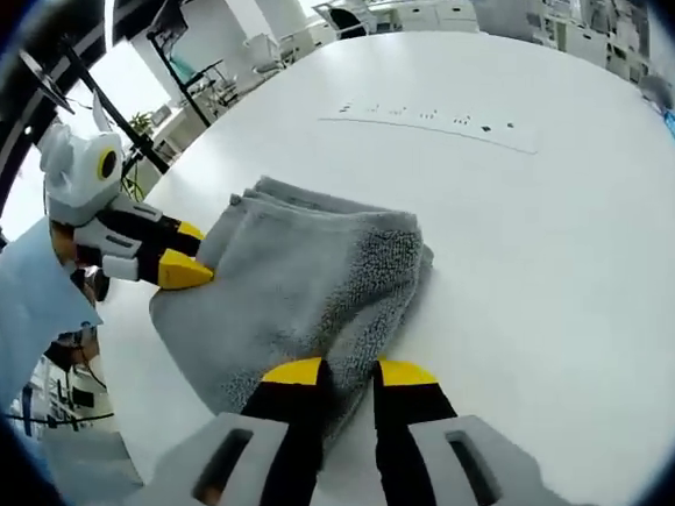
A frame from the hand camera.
Tell me the distance from the viewpoint to the strip @ x=435, y=125. Round it.
23 cm

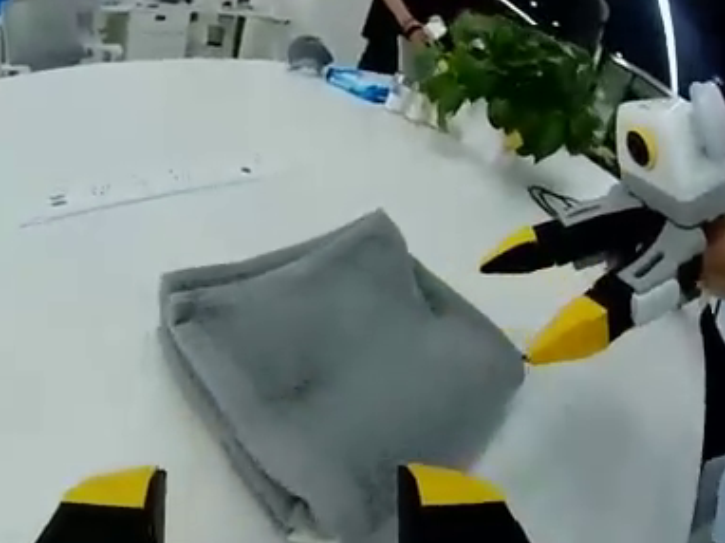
Tell me the distance from the viewpoint to the green plant @ x=520, y=78. Round it.
60 cm

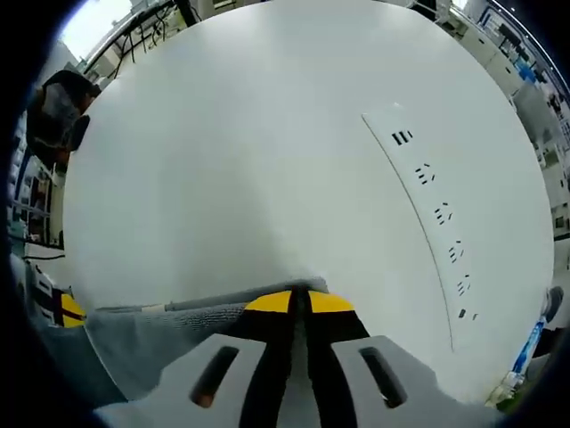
Tell me the distance from the viewpoint to the table @ x=249, y=160. Round it.
15 cm

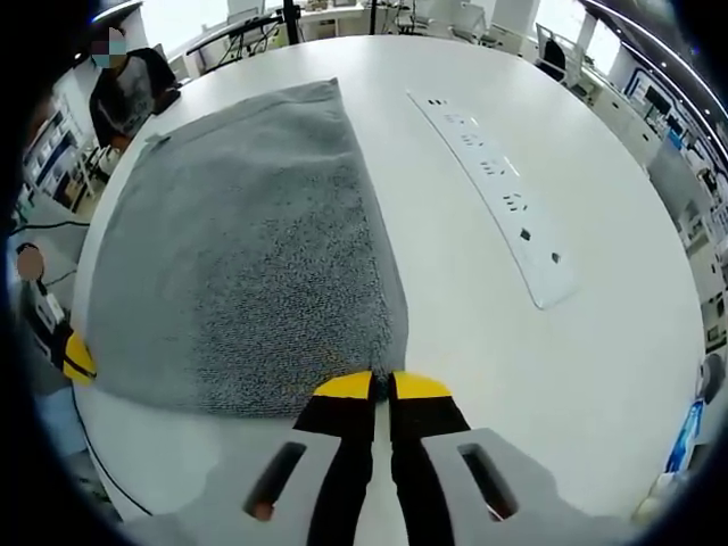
Tell me the distance from the viewpoint to the towel @ x=245, y=250. Round it.
14 cm

